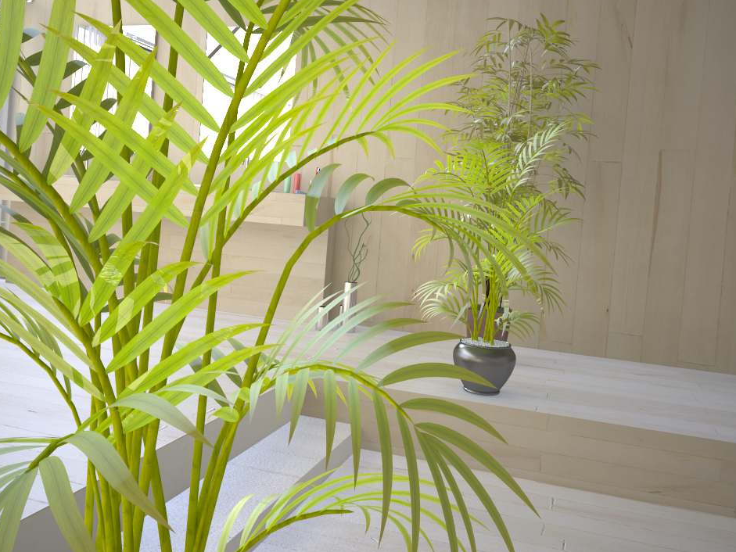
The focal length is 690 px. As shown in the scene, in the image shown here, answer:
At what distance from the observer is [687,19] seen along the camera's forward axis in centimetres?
363

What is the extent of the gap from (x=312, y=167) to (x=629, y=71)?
1.94 meters

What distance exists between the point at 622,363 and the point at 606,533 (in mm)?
1617

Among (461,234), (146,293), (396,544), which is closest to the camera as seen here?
(146,293)

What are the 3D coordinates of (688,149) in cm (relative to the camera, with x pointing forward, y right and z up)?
(368, 172, 68)

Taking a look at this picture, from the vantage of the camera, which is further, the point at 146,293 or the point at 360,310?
the point at 360,310

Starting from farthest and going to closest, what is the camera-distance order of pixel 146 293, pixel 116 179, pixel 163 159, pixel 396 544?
pixel 116 179 → pixel 396 544 → pixel 163 159 → pixel 146 293

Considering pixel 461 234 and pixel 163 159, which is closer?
pixel 163 159

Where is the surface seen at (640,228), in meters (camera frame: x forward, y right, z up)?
(3.78, 1.50, 0.26)

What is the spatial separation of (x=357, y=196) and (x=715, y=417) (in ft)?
7.58

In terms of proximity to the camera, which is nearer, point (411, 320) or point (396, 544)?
point (411, 320)

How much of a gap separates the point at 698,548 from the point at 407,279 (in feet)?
7.46

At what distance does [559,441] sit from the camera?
2.66 m

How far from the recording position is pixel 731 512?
2.50 m

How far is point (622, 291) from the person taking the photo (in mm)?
3832

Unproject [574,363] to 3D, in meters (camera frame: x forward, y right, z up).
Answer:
(3.67, 1.08, -0.46)

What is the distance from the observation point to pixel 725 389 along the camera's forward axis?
332 cm

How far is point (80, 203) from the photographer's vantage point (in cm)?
60

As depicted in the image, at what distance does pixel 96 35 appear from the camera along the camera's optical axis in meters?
4.72

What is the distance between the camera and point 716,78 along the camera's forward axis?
3610mm

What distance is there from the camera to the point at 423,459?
2829 millimetres

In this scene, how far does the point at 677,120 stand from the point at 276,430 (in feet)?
8.72

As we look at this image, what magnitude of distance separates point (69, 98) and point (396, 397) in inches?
96.3
